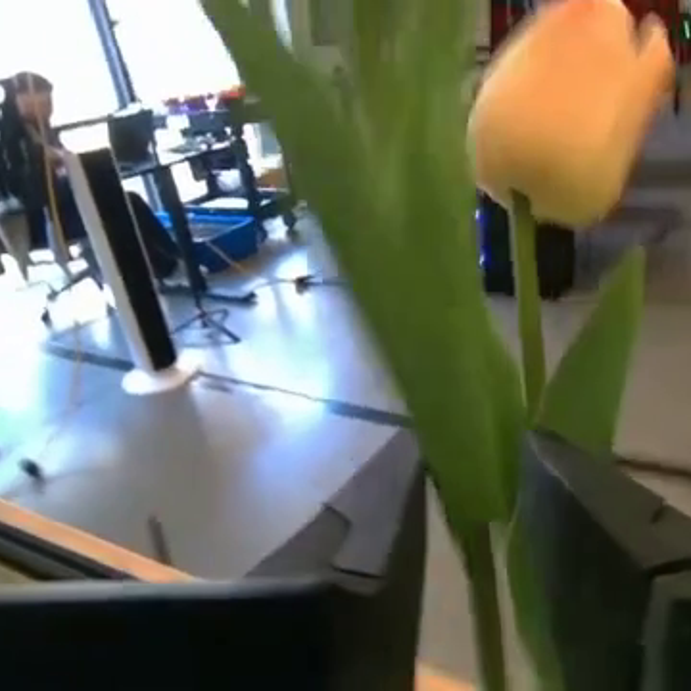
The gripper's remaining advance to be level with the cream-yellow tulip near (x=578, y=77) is 0.03 m.
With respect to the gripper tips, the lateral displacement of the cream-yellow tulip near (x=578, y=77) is 0.02 m to the right.
